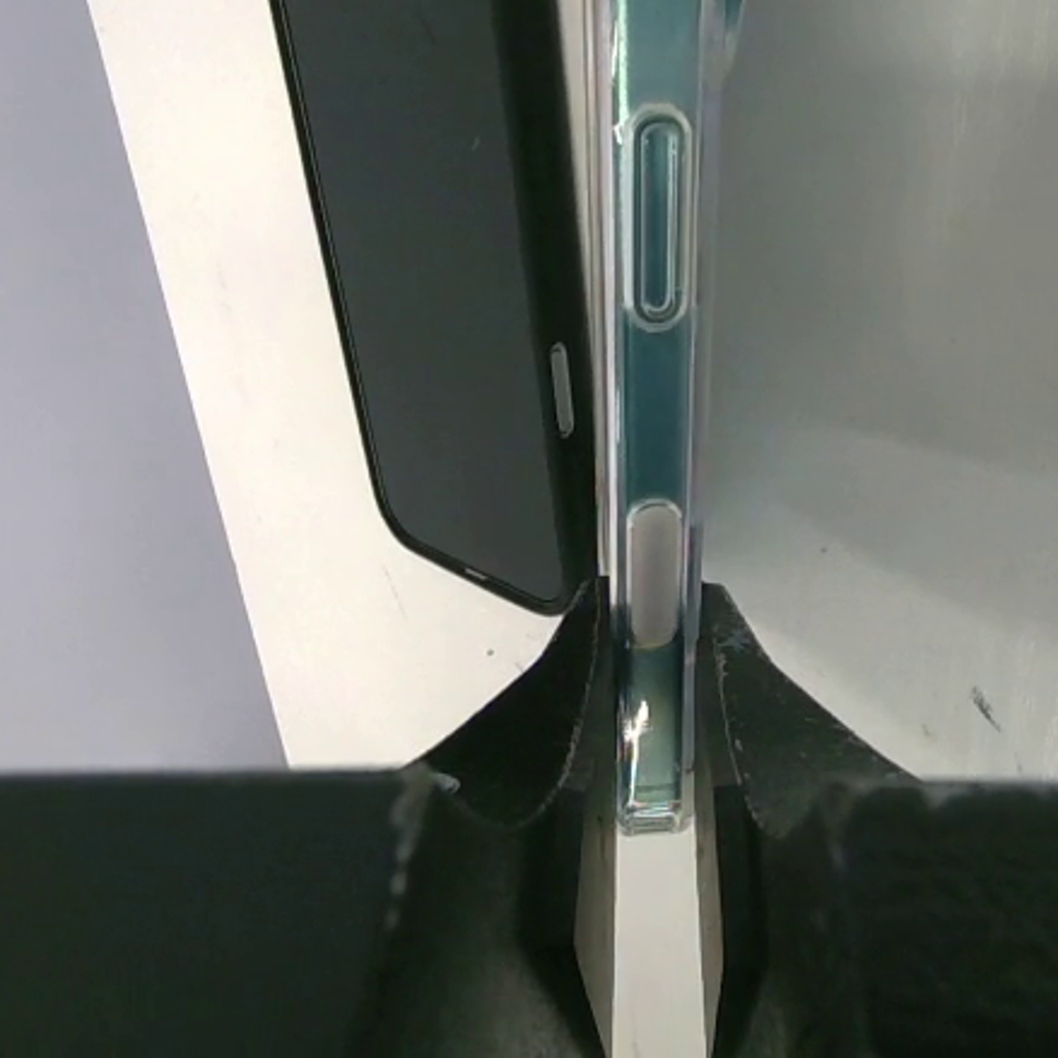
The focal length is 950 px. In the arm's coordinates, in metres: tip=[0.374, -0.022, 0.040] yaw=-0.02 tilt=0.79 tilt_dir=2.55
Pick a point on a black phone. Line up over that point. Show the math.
Black phone: pixel (413, 8)
Spot straight below the gripper: (765, 533)
Offset right in the image ~ -0.071 m
Offset up in the image ~ 0.084 m
Image right, in the arm's axes = (cos(yaw), sin(yaw)) = (cos(-0.02), sin(-0.02)) = (1.000, -0.020)
Image up, in the arm's axes = (-sin(yaw), cos(yaw)) = (0.020, 1.000)
Move = offset right * image right + offset up * image up = -0.071 * (1.000, -0.020) + 0.084 * (0.020, 1.000) = (-0.069, 0.085) m
Goal = tip + move = (0.374, -0.022) + (-0.069, 0.085) = (0.305, 0.063) m
Length of the move = sqrt((-0.069)**2 + 0.085**2) = 0.109 m
Already lined up (within 0.02 m)? 0.109 >= 0.02, so no
